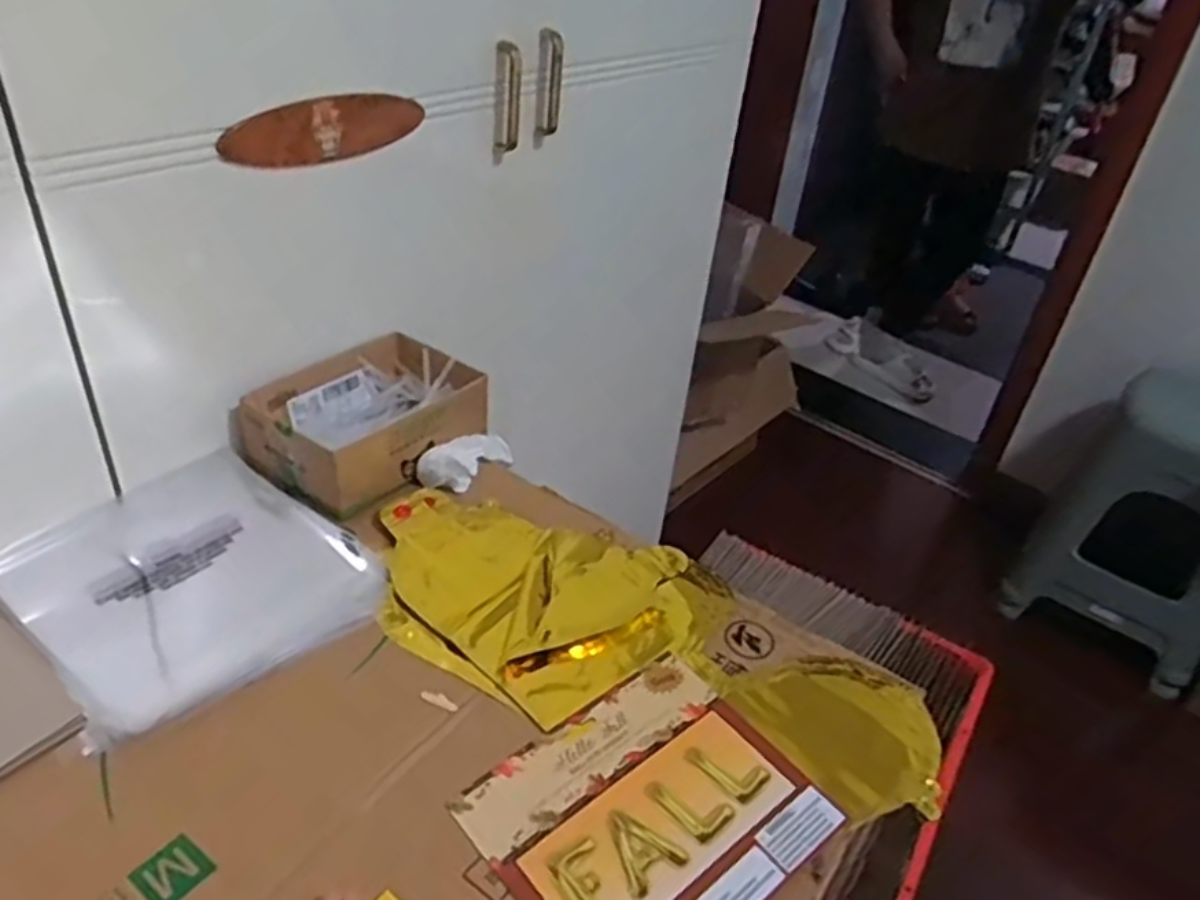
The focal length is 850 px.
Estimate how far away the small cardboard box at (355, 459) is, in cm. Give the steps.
Edge pixels: (263, 476), (478, 370)
Real size: about 21.6 cm
Size in pixels = sqrt((478 - 263)^2 + (476 - 370)^2) = 240 px
Distance = focal length * real size / size in pixels = 850 * 21.6 / 240 = 76.5 cm
